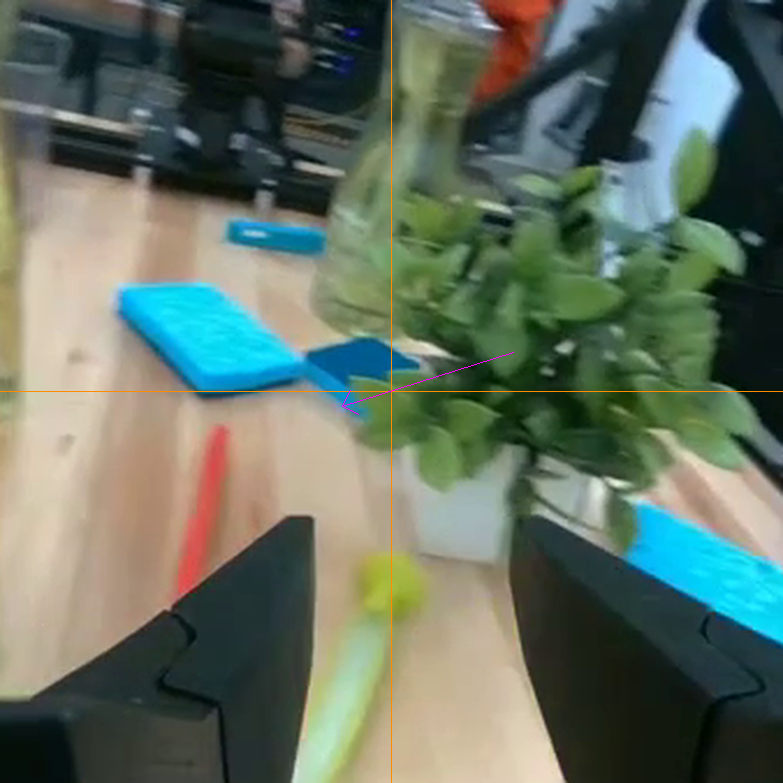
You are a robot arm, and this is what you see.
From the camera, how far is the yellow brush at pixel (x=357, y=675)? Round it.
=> 26 cm or so.
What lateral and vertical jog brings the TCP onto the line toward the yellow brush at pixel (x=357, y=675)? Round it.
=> Roughly 1 cm left and 11 cm down.
